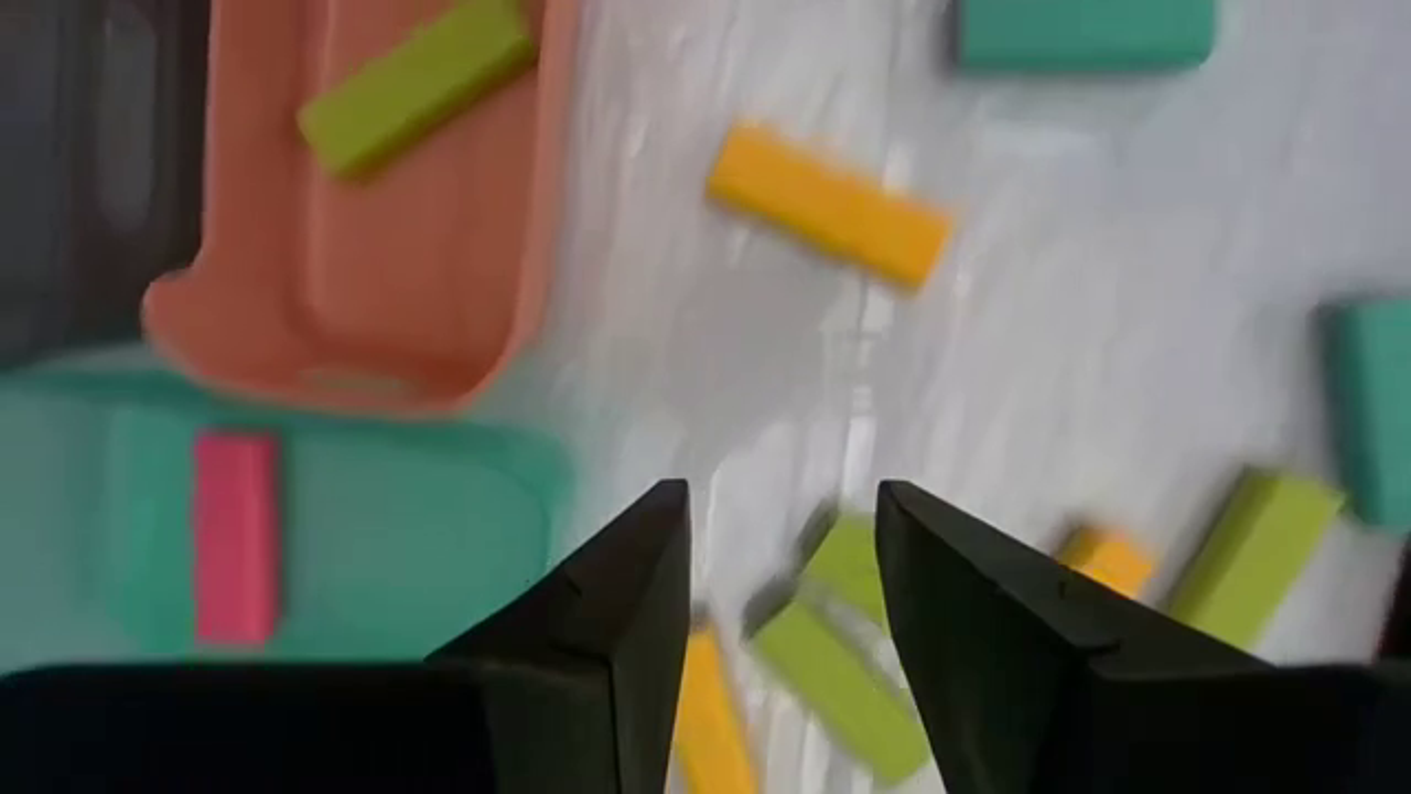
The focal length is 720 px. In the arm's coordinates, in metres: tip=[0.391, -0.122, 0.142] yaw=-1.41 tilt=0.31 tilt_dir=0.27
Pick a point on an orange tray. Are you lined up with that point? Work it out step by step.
Orange tray: at (477, 287)
Where the gripper would land: (750, 427)
Offset right in the image ≈ -0.095 m
Offset up in the image ≈ 0.049 m
Image right, in the arm's axes = (cos(yaw), sin(yaw)) = (cos(-1.41), sin(-1.41)) = (0.160, -0.987)
Image up, in the arm's axes = (-sin(yaw), cos(yaw)) = (0.987, 0.160)
Move = offset right · image right + offset up · image up = -0.095 · (0.160, -0.987) + 0.049 · (0.987, 0.160) = (0.033, 0.102) m
New position = tip + move = (0.391, -0.122) + (0.033, 0.102) = (0.424, -0.020) m
Distance to move = √(0.033² + 0.102²) = 0.107 m
Lined up (within 0.02 m)? 0.107 ≥ 0.02, so no
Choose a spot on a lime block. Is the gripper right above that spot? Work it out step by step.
Lime block: at (419, 82)
Where the gripper would land: (750, 427)
Offset right in the image ≈ -0.105 m
Offset up in the image ≈ 0.111 m
Image right, in the arm's axes = (cos(yaw), sin(yaw)) = (cos(-1.41), sin(-1.41)) = (0.160, -0.987)
Image up, in the arm's axes = (-sin(yaw), cos(yaw)) = (0.987, 0.160)
Move = offset right · image right + offset up · image up = -0.105 · (0.160, -0.987) + 0.111 · (0.987, 0.160) = (0.093, 0.121) m
New position = tip + move = (0.391, -0.122) + (0.093, 0.121) = (0.484, -0.001) m
Distance to move = √(0.093² + 0.121²) = 0.153 m
Lined up (within 0.02 m)? 0.153 ≥ 0.02, so no
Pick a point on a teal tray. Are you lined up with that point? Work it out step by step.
Teal tray: at (442, 530)
Where the gripper would land: (750, 427)
Offset right in the image ≈ -0.113 m
Offset up in the image ≈ -0.038 m
Image right, in the arm's axes = (cos(yaw), sin(yaw)) = (cos(-1.41), sin(-1.41)) = (0.160, -0.987)
Image up, in the arm's axes = (-sin(yaw), cos(yaw)) = (0.987, 0.160)
Move = offset right · image right + offset up · image up = -0.113 · (0.160, -0.987) + (-0.038) · (0.987, 0.160) = (-0.056, 0.105) m
New position = tip + move = (0.391, -0.122) + (-0.056, 0.105) = (0.335, -0.017) m
Distance to move = √((-0.056)² + 0.105²) = 0.119 m
Lined up (within 0.02 m)? 0.119 ≥ 0.02, so no
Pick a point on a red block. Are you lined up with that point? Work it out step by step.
Red block: at (234, 537)
Where the gripper would land: (750, 427)
Offset right in the image ≈ -0.179 m
Offset up in the image ≈ -0.038 m
Image right, in the arm's axes = (cos(yaw), sin(yaw)) = (cos(-1.41), sin(-1.41)) = (0.160, -0.987)
Image up, in the arm's axes = (-sin(yaw), cos(yaw)) = (0.987, 0.160)
Move = offset right · image right + offset up · image up = -0.179 · (0.160, -0.987) + (-0.038) · (0.987, 0.160) = (-0.066, 0.171) m
New position = tip + move = (0.391, -0.122) + (-0.066, 0.171) = (0.325, 0.049) m
Distance to move = √((-0.066)² + 0.171²) = 0.183 m
Lined up (within 0.02 m)? 0.183 ≥ 0.02, so no
